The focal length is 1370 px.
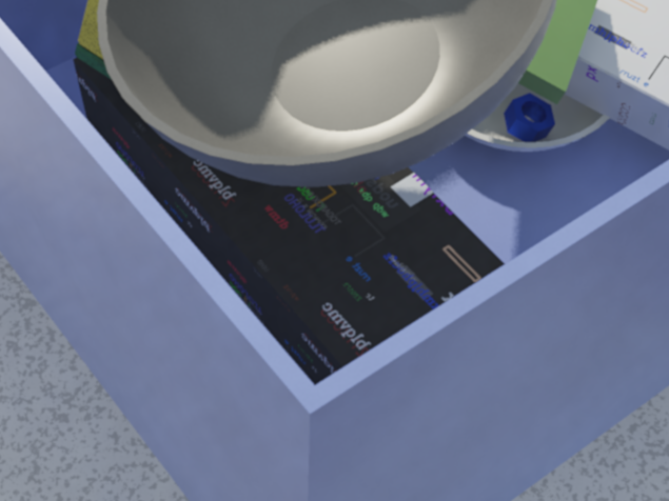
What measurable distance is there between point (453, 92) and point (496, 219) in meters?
0.147

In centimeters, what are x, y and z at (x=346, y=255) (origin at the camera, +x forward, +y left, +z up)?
(49.1, -0.4, -0.2)

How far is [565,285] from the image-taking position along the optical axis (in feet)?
1.304

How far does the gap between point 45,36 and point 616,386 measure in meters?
0.303

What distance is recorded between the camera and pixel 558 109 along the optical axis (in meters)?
0.629

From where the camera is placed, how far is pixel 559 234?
38.1cm

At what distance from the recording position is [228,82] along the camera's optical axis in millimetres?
478

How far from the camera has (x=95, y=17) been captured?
498 millimetres

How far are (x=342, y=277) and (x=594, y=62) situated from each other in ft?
0.548

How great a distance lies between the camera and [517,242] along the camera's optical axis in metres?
0.588

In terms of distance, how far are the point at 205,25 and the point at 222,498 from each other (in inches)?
6.52

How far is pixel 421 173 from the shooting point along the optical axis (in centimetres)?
60.9

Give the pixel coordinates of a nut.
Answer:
(534, 113)

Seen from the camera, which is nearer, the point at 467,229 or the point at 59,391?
the point at 467,229

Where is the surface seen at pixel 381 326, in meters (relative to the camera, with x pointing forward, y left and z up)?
(0.474, -0.016, -0.027)

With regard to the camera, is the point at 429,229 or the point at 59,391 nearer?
the point at 429,229

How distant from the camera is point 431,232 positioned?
497mm
